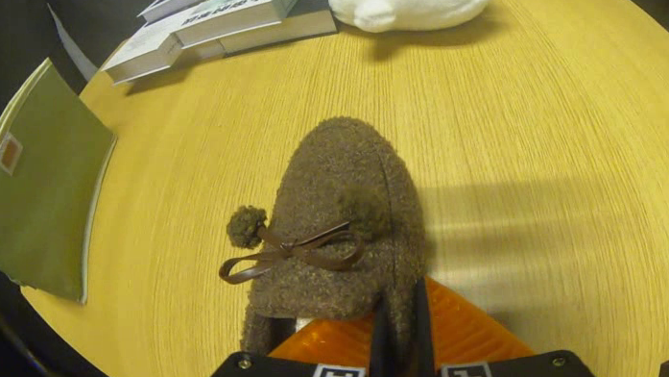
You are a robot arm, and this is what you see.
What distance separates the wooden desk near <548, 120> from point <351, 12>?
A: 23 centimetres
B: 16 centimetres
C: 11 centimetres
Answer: A
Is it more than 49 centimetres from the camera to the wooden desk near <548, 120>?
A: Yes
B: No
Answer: B
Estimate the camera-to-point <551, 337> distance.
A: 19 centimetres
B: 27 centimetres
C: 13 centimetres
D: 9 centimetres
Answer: C
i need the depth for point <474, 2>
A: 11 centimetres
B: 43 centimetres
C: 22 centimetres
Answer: C
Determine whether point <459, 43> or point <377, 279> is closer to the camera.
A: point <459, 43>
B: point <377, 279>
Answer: B
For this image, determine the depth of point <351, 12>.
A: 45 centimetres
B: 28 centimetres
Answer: B
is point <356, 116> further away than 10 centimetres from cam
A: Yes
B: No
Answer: A
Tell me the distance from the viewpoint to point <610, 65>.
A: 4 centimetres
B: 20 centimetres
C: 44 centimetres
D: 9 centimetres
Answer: B
